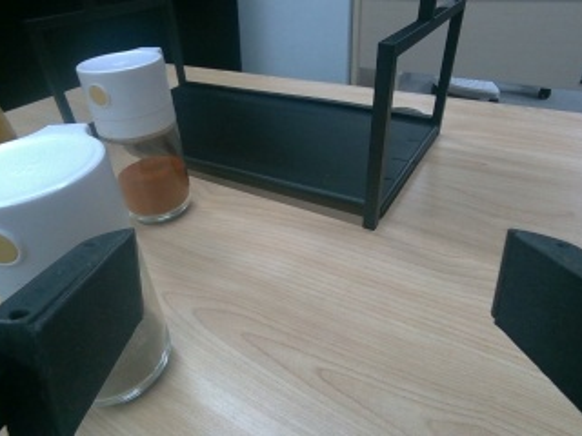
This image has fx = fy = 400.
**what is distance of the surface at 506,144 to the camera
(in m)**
0.442

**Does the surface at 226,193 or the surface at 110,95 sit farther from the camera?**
surface at 226,193

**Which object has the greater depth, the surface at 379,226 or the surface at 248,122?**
surface at 248,122

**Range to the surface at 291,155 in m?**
0.428

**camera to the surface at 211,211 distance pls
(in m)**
0.375

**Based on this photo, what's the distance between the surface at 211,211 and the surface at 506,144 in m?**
0.330

